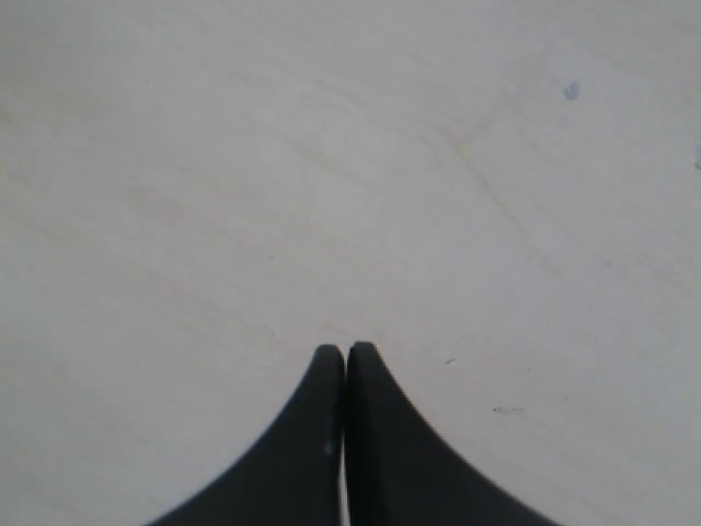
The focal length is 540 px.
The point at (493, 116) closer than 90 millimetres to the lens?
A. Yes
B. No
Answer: B
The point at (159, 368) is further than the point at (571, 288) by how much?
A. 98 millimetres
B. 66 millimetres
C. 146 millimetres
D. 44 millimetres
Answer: D
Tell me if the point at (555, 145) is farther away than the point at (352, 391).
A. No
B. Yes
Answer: B
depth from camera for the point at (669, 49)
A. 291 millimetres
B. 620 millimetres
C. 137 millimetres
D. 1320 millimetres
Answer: C
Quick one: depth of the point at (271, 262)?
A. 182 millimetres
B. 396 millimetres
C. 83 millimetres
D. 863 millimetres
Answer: A
